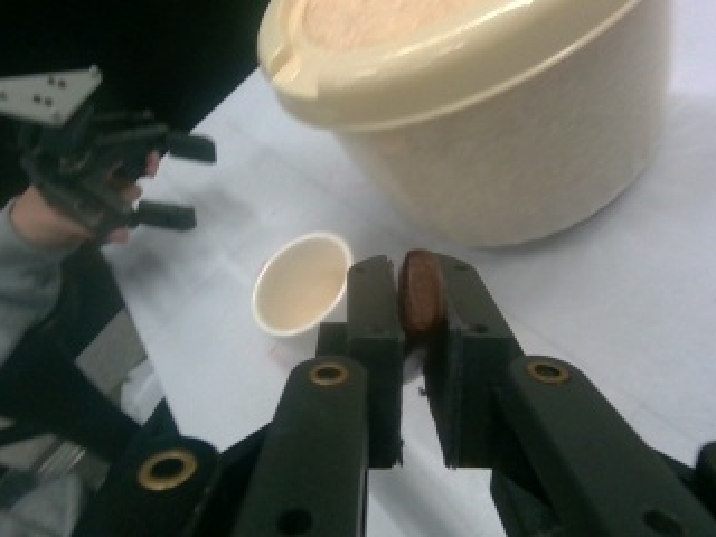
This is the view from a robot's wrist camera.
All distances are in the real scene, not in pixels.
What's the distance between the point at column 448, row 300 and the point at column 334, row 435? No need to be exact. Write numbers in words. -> four centimetres
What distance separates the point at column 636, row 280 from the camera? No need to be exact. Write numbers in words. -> twenty-four centimetres
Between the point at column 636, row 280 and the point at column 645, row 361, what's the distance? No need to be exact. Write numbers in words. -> four centimetres
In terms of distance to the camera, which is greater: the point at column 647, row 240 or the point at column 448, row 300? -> the point at column 647, row 240
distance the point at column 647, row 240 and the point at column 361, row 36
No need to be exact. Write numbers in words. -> eighteen centimetres
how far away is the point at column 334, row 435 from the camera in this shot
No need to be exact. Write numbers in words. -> six centimetres
